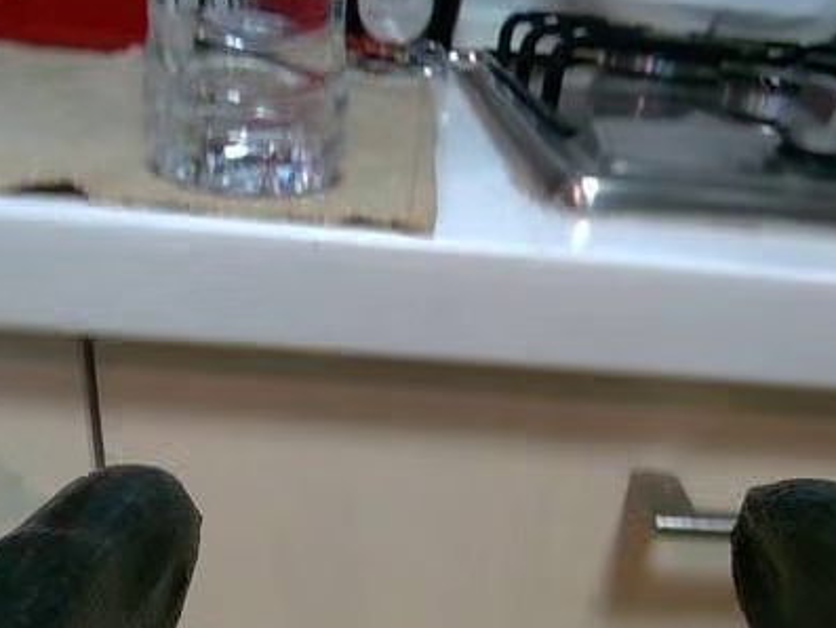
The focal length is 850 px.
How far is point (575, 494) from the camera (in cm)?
29.2
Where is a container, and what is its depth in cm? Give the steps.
Position in the image: (245, 9)
Edge pixels: (148, 63), (343, 67)
Size in the image = √((343 − 148)² + (67 − 63)²) = 195 px
Physical size ≈ 5.8 cm
Depth = focal length × physical size ÷ size in the image = 850 × 5.8 ÷ 195 = 25.3 cm
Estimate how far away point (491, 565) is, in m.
0.309
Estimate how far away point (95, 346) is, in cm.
26.2
